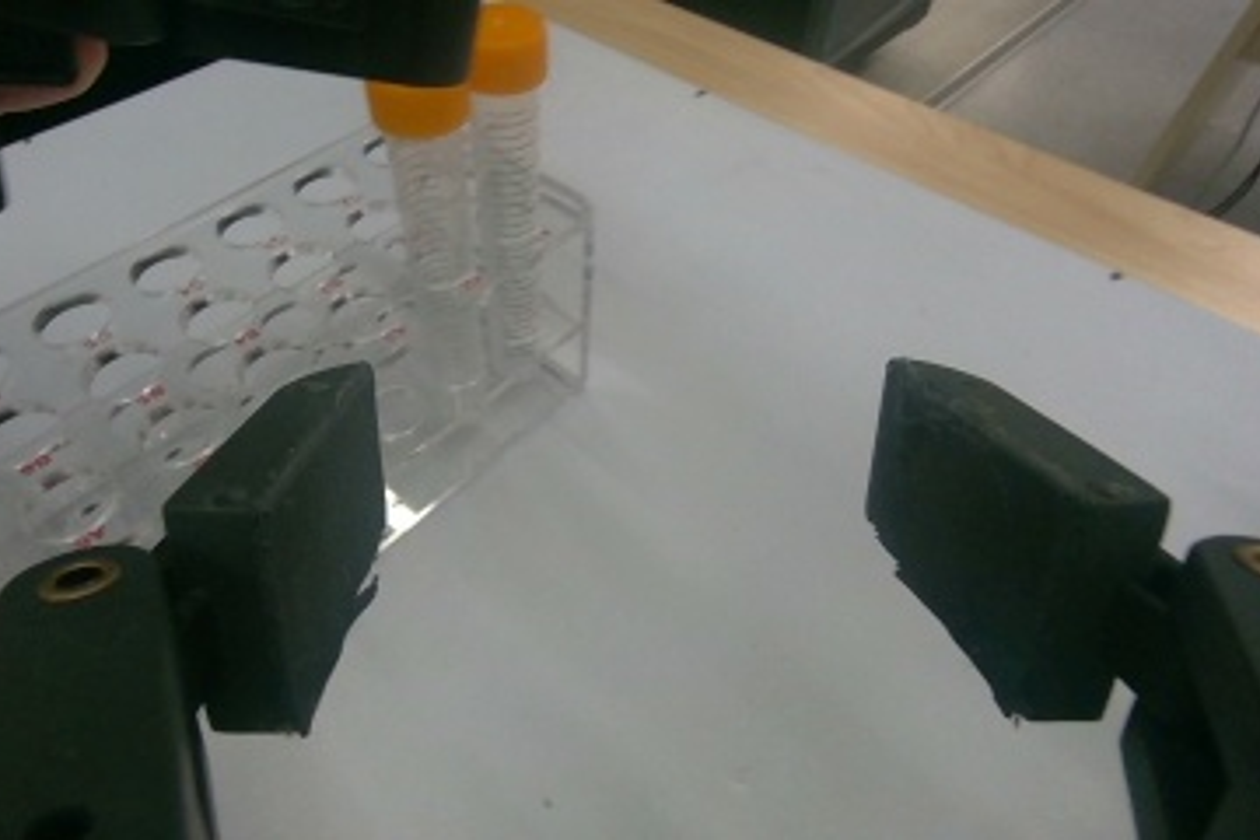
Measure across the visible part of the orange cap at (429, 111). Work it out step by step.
Real size ≈ 1.8 cm
Opposite edges: (371, 109), (466, 113)
Size in the image = √((466 − 371)² + (113 − 109)²) = 95 px
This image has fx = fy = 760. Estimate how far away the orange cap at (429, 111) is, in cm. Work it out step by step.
Distance from the camera = focal length × real size / size in the image = 760 × 1.8 / 95 = 14.4 cm
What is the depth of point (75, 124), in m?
0.350
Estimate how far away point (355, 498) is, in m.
0.089
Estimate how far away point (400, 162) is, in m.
0.160
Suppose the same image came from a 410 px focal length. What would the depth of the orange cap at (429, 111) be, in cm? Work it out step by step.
Distance from the camera = focal length × real size / size in the image = 410 × 1.8 / 95 = 7.8 cm
